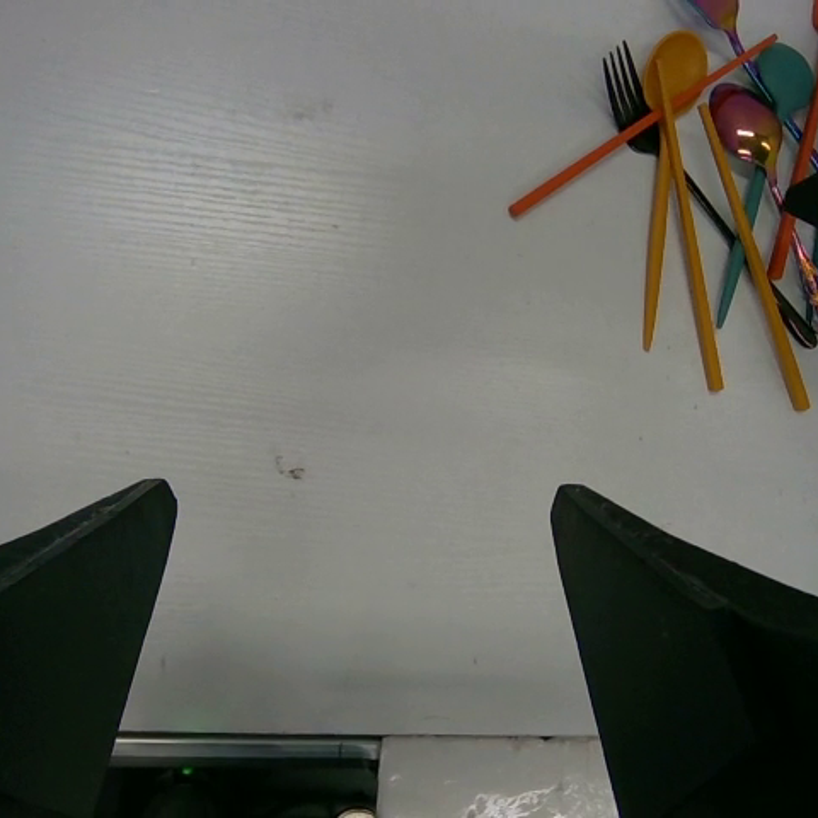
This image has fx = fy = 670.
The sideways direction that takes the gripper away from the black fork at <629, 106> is left.
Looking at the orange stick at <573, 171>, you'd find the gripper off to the left in this shot.
